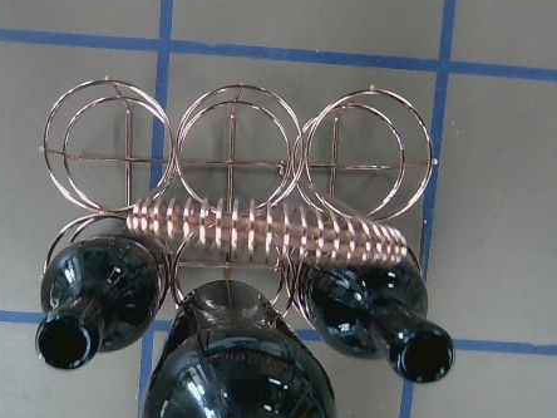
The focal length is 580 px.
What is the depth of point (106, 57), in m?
0.479
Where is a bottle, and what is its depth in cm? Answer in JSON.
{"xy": [103, 283], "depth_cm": 31.5}
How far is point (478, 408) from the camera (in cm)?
52.2
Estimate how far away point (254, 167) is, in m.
0.491
